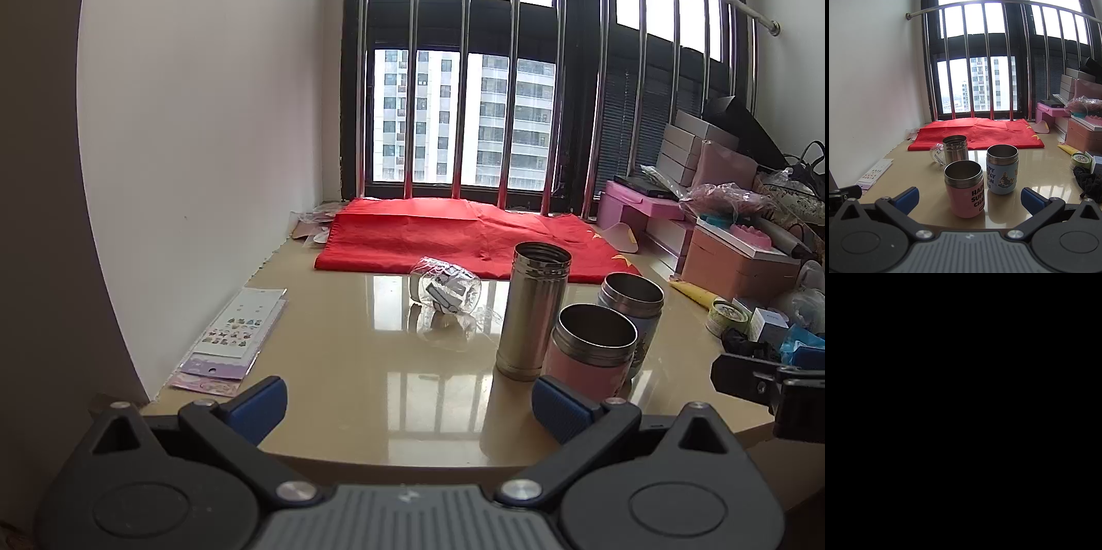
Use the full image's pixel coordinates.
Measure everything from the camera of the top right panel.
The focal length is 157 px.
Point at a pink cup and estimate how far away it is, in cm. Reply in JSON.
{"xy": [964, 189], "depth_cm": 29.4}
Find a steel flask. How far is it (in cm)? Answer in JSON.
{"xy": [955, 150], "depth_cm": 38.3}
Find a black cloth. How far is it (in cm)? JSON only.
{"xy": [1090, 184], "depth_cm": 33.3}
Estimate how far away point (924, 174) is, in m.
0.528
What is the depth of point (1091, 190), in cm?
32.0
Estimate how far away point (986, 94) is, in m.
1.027
